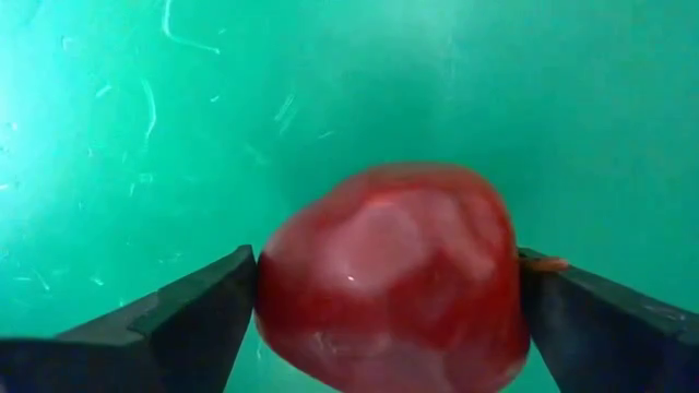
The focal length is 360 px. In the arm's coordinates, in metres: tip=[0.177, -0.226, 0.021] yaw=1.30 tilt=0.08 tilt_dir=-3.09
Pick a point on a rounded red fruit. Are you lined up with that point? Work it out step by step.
Rounded red fruit: pixel (389, 277)
Going straight down, the gripper lands at: (385, 261)
Gap right in the picture ≈ 0.000 m
Gap up in the picture ≈ 0.008 m (as if seen from straight overhead; perspective puts the point's pixel below the landing spot)
Picture right, in the arm's axes = (cos(yaw), sin(yaw)) = (cos(1.30), sin(1.30)) = (0.267, 0.964)
Picture up, in the arm's axes = (-sin(yaw), cos(yaw)) = (-0.964, 0.267)
Move = gap right * picture right + gap up * picture up = 0.000 * (0.267, 0.964) + 0.008 * (-0.964, 0.267) = (-0.008, 0.002) m
Goal = tip + move = (0.177, -0.226) + (-0.008, 0.002) = (0.169, -0.224) m
Length of the move = sqrt((-0.008)^2 + 0.002^2) = 0.008 m
Lined up (within 0.02 m)? 0.008 < 0.02, so yes
